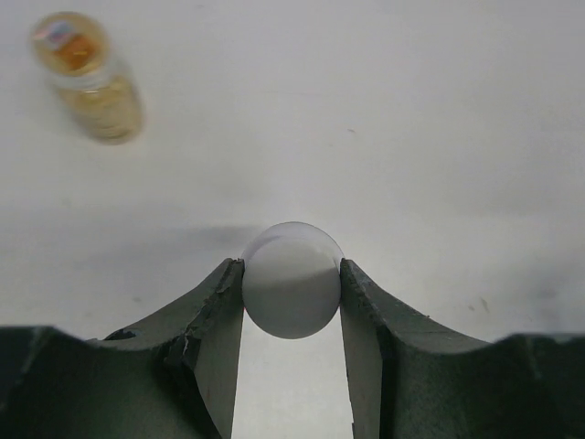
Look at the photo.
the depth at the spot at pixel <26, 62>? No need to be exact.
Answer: Approx. 0.27 m.
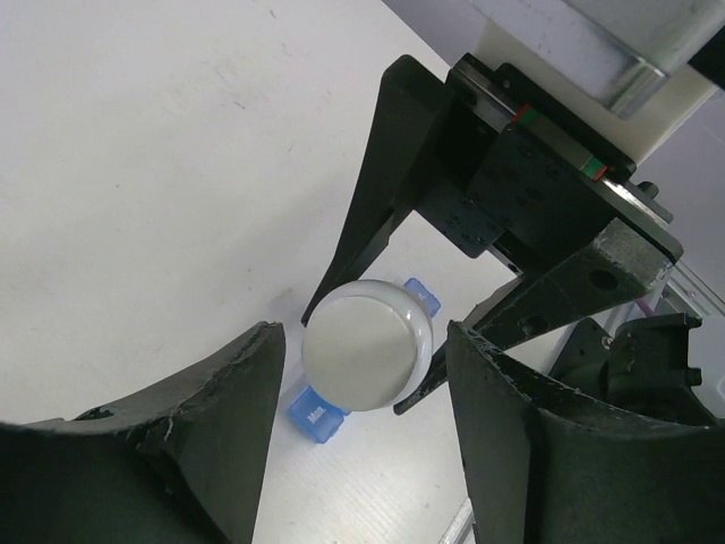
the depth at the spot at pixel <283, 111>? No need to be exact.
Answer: Approx. 0.47 m.
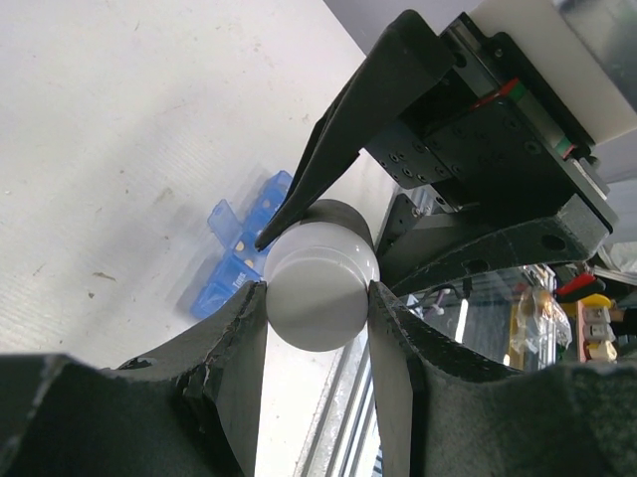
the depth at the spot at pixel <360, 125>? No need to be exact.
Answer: Approx. 0.14 m.
